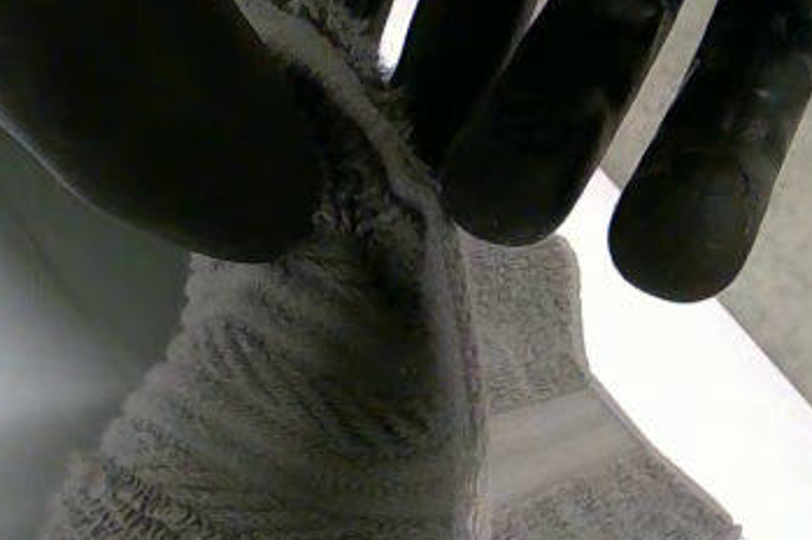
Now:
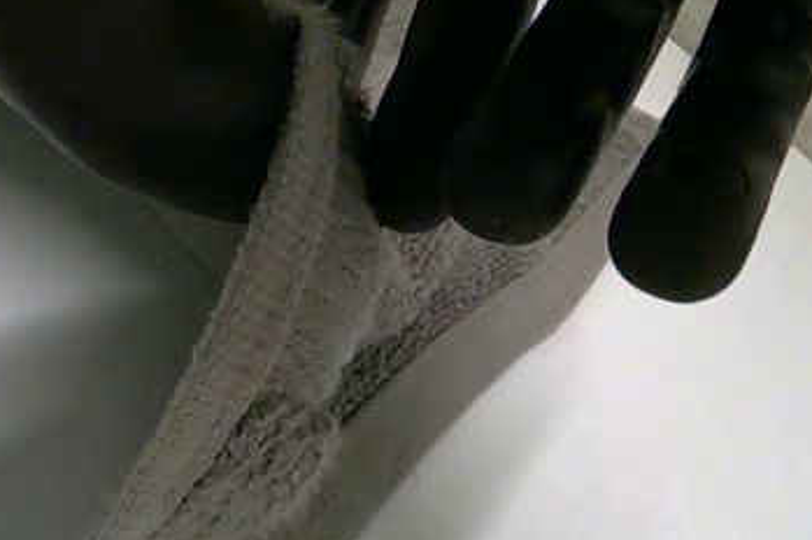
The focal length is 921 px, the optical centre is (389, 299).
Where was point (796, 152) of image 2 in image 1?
[748, 340]
